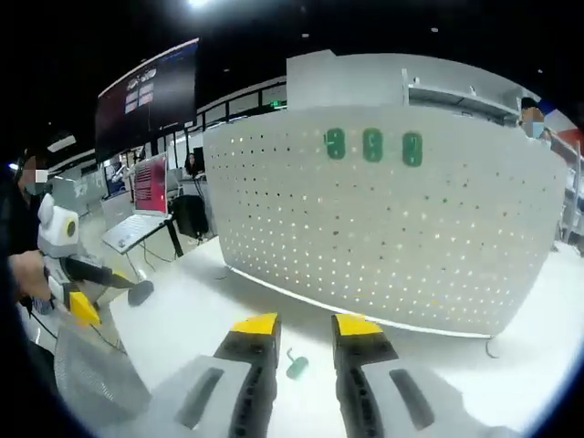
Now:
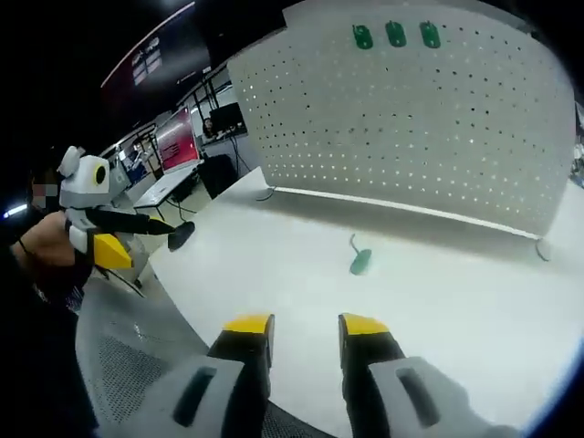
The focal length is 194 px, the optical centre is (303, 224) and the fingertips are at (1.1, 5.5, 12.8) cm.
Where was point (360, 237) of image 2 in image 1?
[298, 346]
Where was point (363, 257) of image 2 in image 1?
[298, 365]
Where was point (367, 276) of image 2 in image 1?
[301, 381]
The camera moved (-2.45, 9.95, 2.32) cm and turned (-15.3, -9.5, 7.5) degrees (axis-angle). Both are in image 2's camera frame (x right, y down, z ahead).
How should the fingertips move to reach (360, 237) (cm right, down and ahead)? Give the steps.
In image 1: (298, 346)
Lens distortion: too large to triangulate
Estimated depth ≈ 31.5 cm
Right of the camera ≈ 9.5 cm
Down from the camera ≈ 2.2 cm
Offset = (right, down, depth) - fingertips = (9.5, 2.2, 31.5) - (1.1, 5.5, 12.8) = (8.4, -3.3, 18.7) cm
Between the fingers? no
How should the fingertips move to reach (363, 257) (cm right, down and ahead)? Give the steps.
In image 1: (298, 365)
Lens distortion: too large to triangulate
Estimated depth ≈ 27.2 cm
Right of the camera ≈ 8.9 cm
Down from the camera ≈ 4.9 cm
Offset = (right, down, depth) - fingertips = (8.9, 4.9, 27.2) - (1.1, 5.5, 12.8) = (7.8, -0.6, 14.4) cm
Between the fingers? no
